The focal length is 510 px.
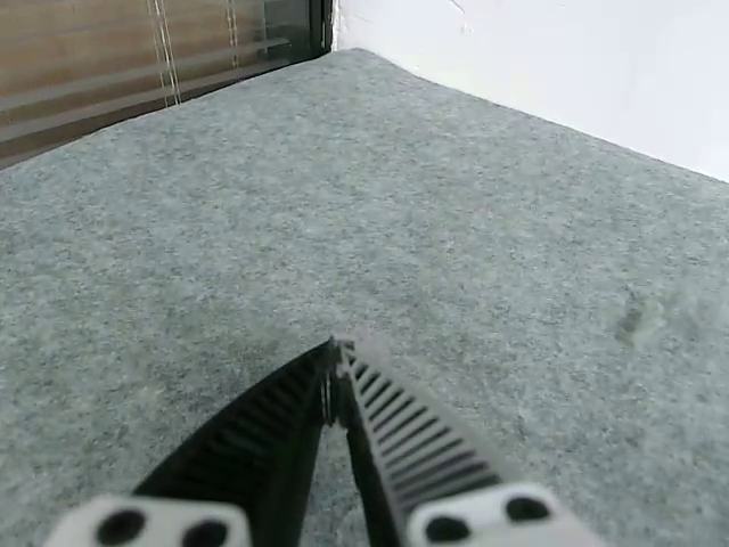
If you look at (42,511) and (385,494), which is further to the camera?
(42,511)

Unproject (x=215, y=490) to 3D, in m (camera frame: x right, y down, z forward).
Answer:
(-0.024, 0.034, 0.082)

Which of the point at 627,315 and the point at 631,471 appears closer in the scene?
the point at 631,471

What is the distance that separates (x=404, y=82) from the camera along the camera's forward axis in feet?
1.642

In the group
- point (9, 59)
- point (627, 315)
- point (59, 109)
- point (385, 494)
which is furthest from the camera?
point (59, 109)

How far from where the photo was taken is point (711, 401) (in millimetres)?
237

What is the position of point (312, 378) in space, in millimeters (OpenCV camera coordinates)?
(-12, 24, 118)

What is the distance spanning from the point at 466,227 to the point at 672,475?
0.578 feet

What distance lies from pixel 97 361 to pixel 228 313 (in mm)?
63

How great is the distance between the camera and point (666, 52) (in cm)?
37.6

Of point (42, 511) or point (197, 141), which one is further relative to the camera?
point (197, 141)

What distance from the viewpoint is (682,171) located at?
1.295 ft

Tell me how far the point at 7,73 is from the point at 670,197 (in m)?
0.490

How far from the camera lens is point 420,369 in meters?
0.243

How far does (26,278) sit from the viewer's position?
278 mm

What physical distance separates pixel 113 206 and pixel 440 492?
31.2 cm

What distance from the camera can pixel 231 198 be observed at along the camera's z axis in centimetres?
34.2

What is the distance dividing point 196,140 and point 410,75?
23.2cm

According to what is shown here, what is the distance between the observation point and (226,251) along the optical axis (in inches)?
11.92

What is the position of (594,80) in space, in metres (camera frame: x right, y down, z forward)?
(0.185, -0.157, 0.417)

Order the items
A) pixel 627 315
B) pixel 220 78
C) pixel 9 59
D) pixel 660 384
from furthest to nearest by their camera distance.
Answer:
pixel 220 78 > pixel 9 59 > pixel 627 315 > pixel 660 384

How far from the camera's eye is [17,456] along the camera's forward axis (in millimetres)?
203

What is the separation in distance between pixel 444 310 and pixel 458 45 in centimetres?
31.3
